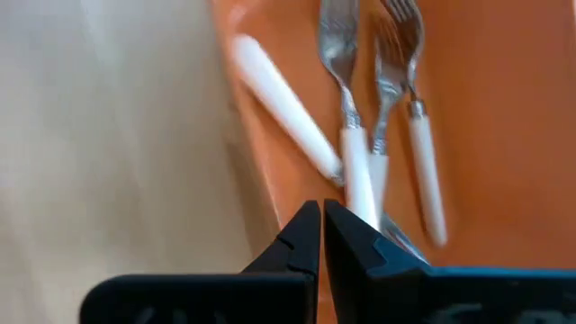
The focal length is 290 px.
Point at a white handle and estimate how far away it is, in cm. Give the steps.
Location: (263, 77)
Endpoints: (235, 39), (336, 179)
Apparent size = sqrt((336 - 235)^2 + (179 - 39)^2) = 173 px
Actual size ≈ 8.9 cm
Depth = focal length * actual size / apparent size = 290 * 8.9 / 173 = 14.9 cm
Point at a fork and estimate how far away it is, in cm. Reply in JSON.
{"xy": [340, 43], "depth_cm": 16.6}
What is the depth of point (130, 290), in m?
0.04
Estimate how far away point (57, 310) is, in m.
0.13
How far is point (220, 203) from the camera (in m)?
0.15
